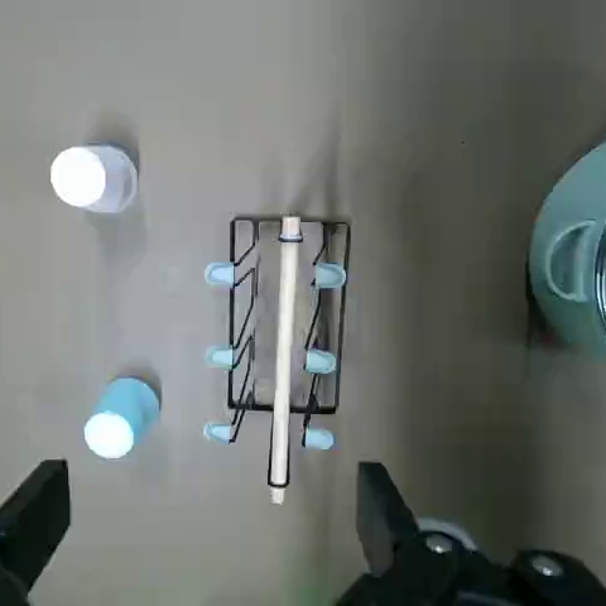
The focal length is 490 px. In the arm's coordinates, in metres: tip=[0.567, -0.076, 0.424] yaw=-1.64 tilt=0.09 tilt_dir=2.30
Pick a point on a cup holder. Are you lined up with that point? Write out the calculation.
Cup holder: pixel (284, 328)
Where the gripper would land: (263, 284)
Gap right in the image ≈ 0.024 m
Gap up in the image ≈ -0.011 m
Image right, in the arm's axes = (cos(yaw), sin(yaw)) = (cos(-1.64), sin(-1.64)) = (-0.069, -0.998)
Image up, in the arm's axes = (-sin(yaw), cos(yaw)) = (0.998, -0.069)
Move = gap right * image right + gap up * image up = 0.024 * (-0.069, -0.998) + (-0.011) * (0.998, -0.069) = (-0.013, -0.023) m
New position = tip + move = (0.567, -0.076) + (-0.013, -0.023) = (0.554, -0.099) m
Length of the move = sqrt((-0.013)^2 + (-0.023)^2) = 0.026 m
Lined up (within 0.02 m)? 0.026 >= 0.02, so no
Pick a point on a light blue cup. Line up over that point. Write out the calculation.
Light blue cup: pixel (124, 417)
Where the gripper would land: (263, 284)
Gap right in the image ≈ -0.147 m
Gap up in the image ≈ -0.133 m
Image right, in the arm's axes = (cos(yaw), sin(yaw)) = (cos(-1.64), sin(-1.64)) = (-0.069, -0.998)
Image up, in the arm's axes = (-sin(yaw), cos(yaw)) = (0.998, -0.069)
Move = gap right * image right + gap up * image up = -0.147 * (-0.069, -0.998) + (-0.133) * (0.998, -0.069) = (-0.123, 0.156) m
New position = tip + move = (0.567, -0.076) + (-0.123, 0.156) = (0.444, 0.080) m
Length of the move = sqrt((-0.123)^2 + 0.156^2) = 0.199 m
Lined up to begin with (within 0.02 m)? 0.199 >= 0.02, so no
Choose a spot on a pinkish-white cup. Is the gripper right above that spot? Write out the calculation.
Pinkish-white cup: pixel (95, 178)
Where the gripper would land: (263, 284)
Gap right in the image ≈ -0.163 m
Gap up in the image ≈ 0.117 m
Image right, in the arm's axes = (cos(yaw), sin(yaw)) = (cos(-1.64), sin(-1.64)) = (-0.069, -0.998)
Image up, in the arm's axes = (-sin(yaw), cos(yaw)) = (0.998, -0.069)
Move = gap right * image right + gap up * image up = -0.163 * (-0.069, -0.998) + 0.117 * (0.998, -0.069) = (0.128, 0.155) m
New position = tip + move = (0.567, -0.076) + (0.128, 0.155) = (0.695, 0.079) m
Length of the move = sqrt(0.128^2 + 0.155^2) = 0.201 m
Lined up (within 0.02 m)? 0.201 >= 0.02, so no
